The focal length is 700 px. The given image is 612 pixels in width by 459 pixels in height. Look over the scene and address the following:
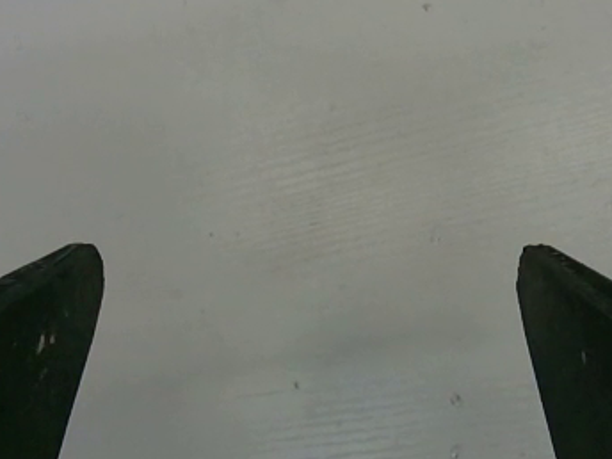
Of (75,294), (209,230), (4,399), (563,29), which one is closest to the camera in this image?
(4,399)

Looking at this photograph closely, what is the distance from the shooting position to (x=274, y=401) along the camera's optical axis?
0.911 feet

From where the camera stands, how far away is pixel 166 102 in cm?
29.4

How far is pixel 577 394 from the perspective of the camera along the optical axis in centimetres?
11.4

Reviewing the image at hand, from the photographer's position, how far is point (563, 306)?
0.120 metres

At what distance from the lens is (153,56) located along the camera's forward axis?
0.296m

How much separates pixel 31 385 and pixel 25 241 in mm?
199

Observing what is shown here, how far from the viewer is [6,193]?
1.010 feet

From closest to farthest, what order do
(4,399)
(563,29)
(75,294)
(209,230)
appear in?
1. (4,399)
2. (75,294)
3. (563,29)
4. (209,230)

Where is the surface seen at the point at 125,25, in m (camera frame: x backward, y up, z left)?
(-0.300, 0.089, 0.078)

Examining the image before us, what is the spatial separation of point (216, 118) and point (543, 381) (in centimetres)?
19.0

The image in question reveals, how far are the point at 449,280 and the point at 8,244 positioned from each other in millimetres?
189

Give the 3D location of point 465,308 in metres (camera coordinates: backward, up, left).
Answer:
(-0.264, -0.030, -0.060)

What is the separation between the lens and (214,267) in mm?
286

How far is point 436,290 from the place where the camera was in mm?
266

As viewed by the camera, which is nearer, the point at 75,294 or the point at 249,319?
the point at 75,294

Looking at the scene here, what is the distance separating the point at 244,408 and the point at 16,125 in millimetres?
158

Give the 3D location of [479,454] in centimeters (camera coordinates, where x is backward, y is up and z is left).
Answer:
(-26.0, -8.3, -6.4)

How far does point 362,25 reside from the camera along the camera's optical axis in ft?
0.910

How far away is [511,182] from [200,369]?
14.3 centimetres

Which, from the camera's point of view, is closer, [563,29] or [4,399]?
[4,399]

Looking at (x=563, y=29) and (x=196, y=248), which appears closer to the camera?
(x=563, y=29)

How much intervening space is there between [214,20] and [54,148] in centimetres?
8.9
